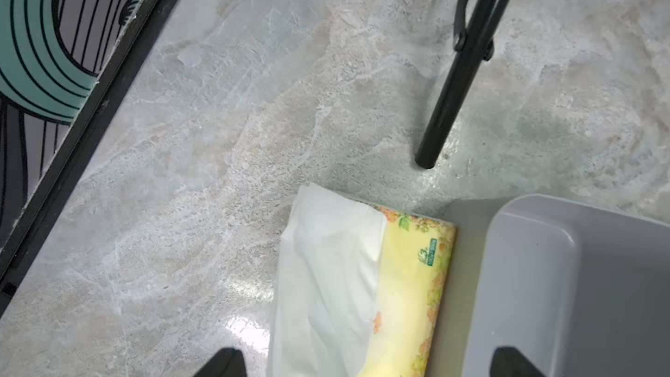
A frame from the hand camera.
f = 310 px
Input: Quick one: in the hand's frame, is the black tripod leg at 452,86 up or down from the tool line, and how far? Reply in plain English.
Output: The gripper should go 0.053 metres up.
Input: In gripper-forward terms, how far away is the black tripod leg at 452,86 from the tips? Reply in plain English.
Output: That'd be 0.136 metres.
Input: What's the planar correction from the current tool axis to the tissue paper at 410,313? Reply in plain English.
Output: Go 0.025 metres right and 0.055 metres down.
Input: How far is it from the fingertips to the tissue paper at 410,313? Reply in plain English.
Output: 0.091 metres, roughly.
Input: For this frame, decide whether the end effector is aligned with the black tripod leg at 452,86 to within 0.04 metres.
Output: no
